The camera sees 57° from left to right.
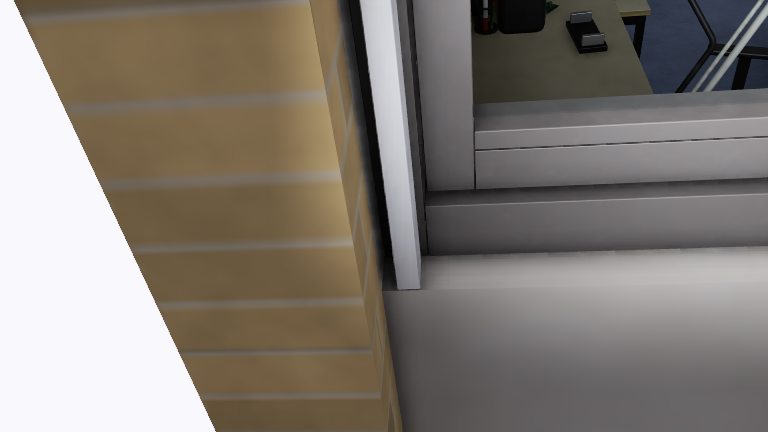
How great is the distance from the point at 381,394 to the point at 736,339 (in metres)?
0.479

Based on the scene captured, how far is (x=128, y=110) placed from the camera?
607 mm

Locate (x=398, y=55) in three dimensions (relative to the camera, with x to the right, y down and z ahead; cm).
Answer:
(1.5, -16.2, 71.1)

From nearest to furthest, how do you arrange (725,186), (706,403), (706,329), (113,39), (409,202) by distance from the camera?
(113,39) → (409,202) → (725,186) → (706,329) → (706,403)

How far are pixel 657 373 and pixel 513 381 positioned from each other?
0.201 meters

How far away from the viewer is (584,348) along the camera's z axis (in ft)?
3.176

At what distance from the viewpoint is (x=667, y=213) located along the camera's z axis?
0.879 m

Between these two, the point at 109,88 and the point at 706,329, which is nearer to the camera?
the point at 109,88

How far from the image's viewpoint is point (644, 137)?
2.748 ft

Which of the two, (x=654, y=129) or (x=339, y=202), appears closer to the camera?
(x=339, y=202)

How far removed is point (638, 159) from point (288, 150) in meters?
0.458

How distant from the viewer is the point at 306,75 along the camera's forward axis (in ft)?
1.882

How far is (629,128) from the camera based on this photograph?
0.830 m

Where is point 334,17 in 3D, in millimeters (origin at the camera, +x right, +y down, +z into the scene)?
(-45, -179, 637)

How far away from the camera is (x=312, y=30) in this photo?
1.794ft

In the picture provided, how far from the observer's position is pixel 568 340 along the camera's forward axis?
0.959 meters

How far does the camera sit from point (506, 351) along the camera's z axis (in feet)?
3.224

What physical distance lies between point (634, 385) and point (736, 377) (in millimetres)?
137

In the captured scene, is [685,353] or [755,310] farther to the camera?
[685,353]

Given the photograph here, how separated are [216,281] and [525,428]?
0.599 m

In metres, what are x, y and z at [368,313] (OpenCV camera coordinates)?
(-0.017, 0.109, 0.786)

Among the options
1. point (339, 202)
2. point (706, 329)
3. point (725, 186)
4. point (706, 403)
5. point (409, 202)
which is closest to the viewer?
point (339, 202)

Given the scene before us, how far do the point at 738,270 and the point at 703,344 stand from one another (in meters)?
0.125
